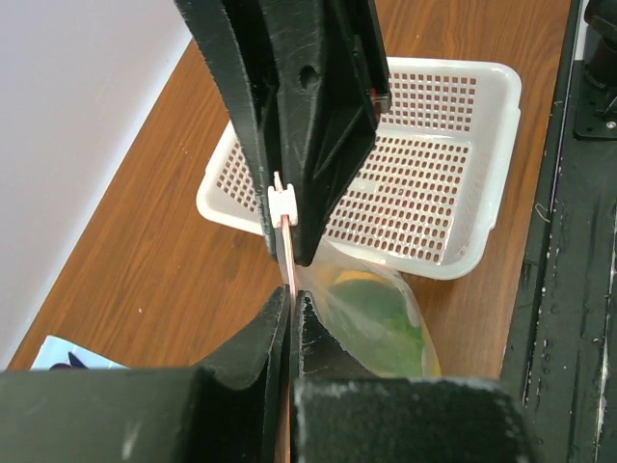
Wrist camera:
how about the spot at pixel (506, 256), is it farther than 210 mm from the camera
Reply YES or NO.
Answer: YES
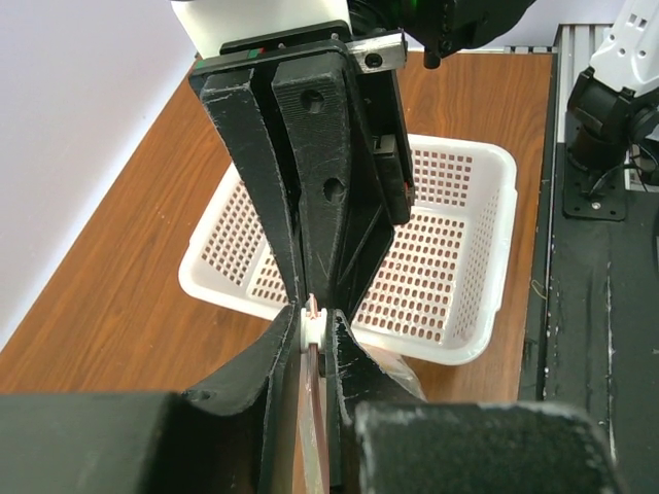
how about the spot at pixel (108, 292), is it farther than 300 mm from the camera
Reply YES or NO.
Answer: YES
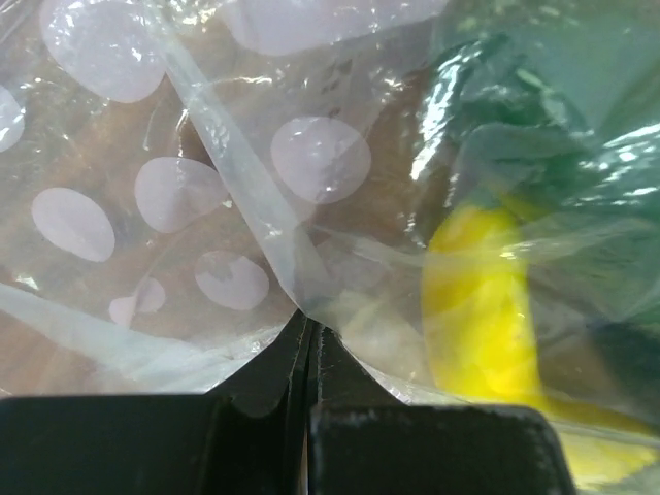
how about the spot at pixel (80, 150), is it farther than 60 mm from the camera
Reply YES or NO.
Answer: YES
